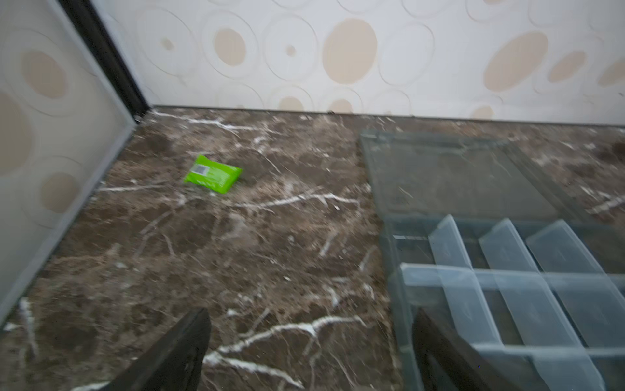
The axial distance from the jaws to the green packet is 24.4 centimetres.
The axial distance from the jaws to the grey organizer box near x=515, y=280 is 11.1 centimetres.
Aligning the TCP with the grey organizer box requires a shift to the right.
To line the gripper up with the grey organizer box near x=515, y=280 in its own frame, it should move 22.6 centimetres right and 9.7 centimetres down.
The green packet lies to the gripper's left.
